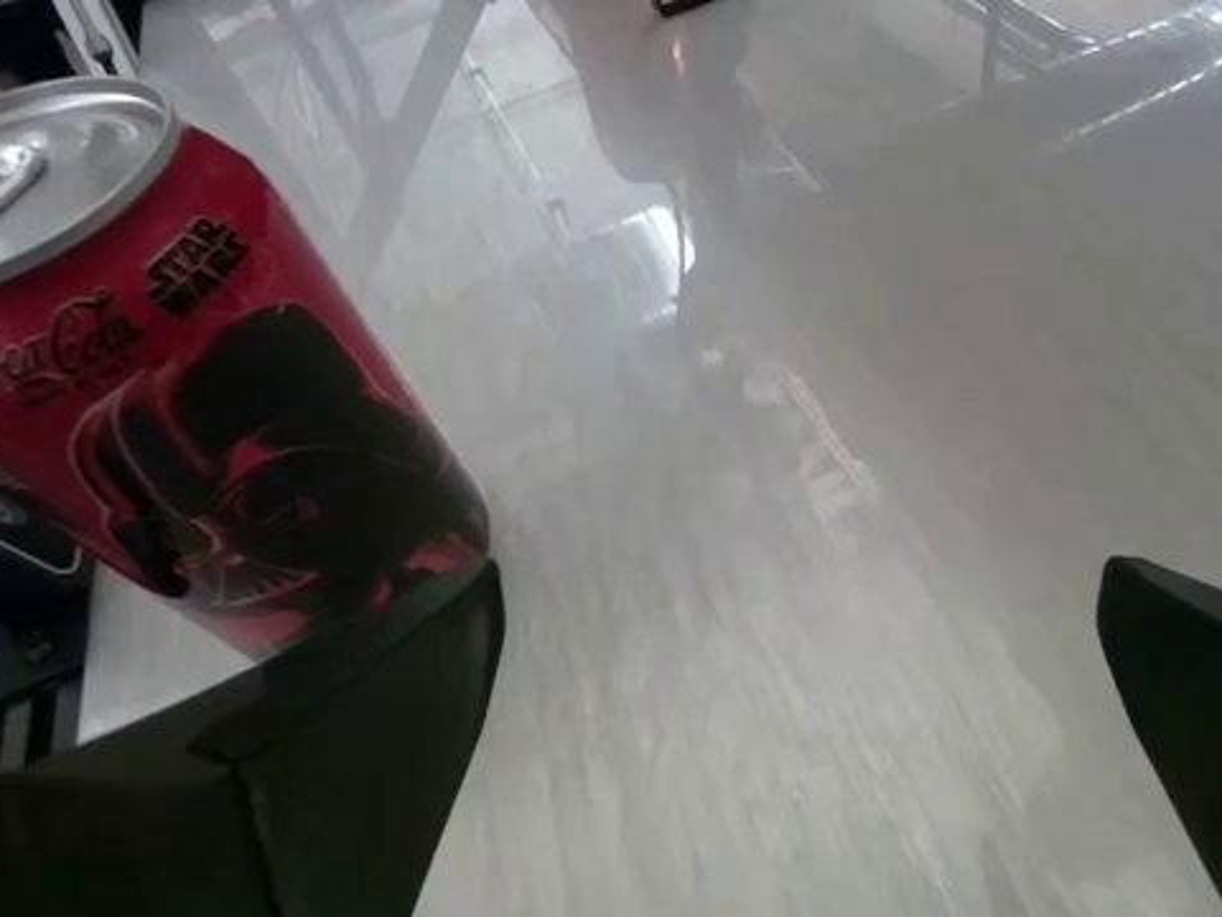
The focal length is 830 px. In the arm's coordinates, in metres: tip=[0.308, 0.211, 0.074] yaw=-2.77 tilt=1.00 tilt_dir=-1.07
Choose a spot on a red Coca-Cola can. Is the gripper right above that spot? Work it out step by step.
Red Coca-Cola can: at (176, 383)
Going straight down, the gripper lands at: (864, 765)
Error right in the image ≈ -0.090 m
Error up in the image ≈ 0.031 m
Image right, in the arm's axes = (cos(yaw), sin(yaw)) = (cos(-2.77), sin(-2.77)) = (-0.932, -0.363)
Image up, in the arm's axes = (-sin(yaw), cos(yaw)) = (0.363, -0.932)
Move = error right × image right + error up × image up = -0.090 × (-0.932, -0.363) + 0.031 × (0.363, -0.932) = (0.095, 0.004) m
New position = tip + move = (0.308, 0.211) + (0.095, 0.004) = (0.403, 0.215) m
Distance to move = √(0.095² + 0.004²) = 0.095 m
Lined up (within 0.02 m)? 0.095 ≥ 0.02, so no
